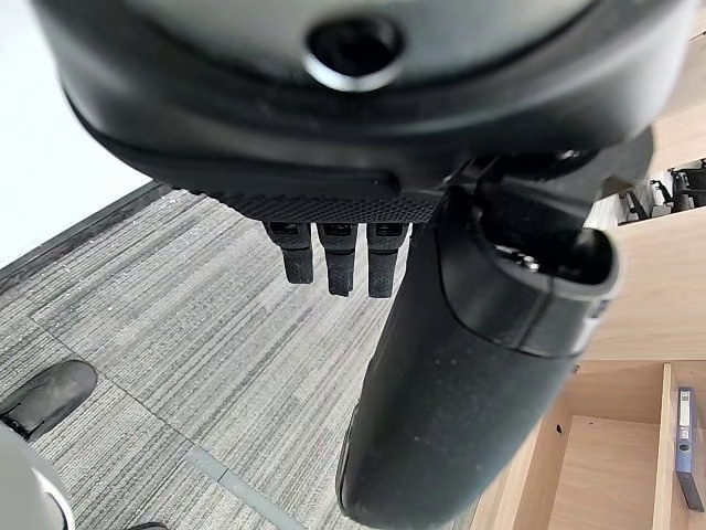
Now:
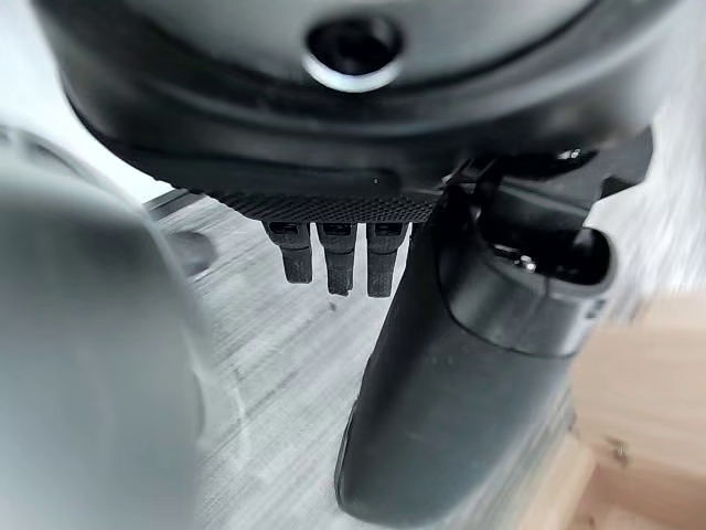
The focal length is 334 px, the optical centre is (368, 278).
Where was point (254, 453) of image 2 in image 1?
[293, 379]
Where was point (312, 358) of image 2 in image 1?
[323, 300]
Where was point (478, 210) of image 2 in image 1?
on the gripper
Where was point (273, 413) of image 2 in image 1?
[301, 346]
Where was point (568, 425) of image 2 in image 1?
hidden
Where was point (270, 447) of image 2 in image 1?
[304, 374]
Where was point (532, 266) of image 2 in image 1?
on the gripper
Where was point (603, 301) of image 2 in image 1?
on the gripper
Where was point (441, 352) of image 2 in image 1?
on the gripper
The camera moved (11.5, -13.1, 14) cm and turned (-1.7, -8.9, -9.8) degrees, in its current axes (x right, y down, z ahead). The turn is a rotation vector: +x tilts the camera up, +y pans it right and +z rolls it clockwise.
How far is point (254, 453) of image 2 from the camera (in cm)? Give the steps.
In image 1: (293, 379)
Lens distortion: small
With the camera's turn undone = (293, 379) rotated by (1.7, 8.9, 9.8) degrees = (332, 356)
Disparity in y = 356 − 453 = -97 px
Pixels from centre = 356 − 278 = 78 px
Depth = (focal length × move down − pixels from centre × move ahead) ÷ disparity = (334 × (-13.1) − 78 × 14) ÷ (-97) = (-4375.4 − 1092) ÷ (-97) = -5467.4 ÷ (-97) = 56.4 cm
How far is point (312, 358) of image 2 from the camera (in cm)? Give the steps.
In image 1: (323, 300)
Lens distortion: small
With the camera's turn undone = (323, 300) rotated by (1.7, 8.9, 9.8) degrees = (373, 286)
Disparity in y = 286 − 358 = -72 px
Pixels from centre = 286 − 278 = 8 px
Depth = (focal length × move down − pixels from centre × move ahead) ÷ disparity = (334 × (-13.1) − 8 × 14) ÷ (-72) = (-4375.4 − 112) ÷ (-72) = -4487.4 ÷ (-72) = 62.3 cm
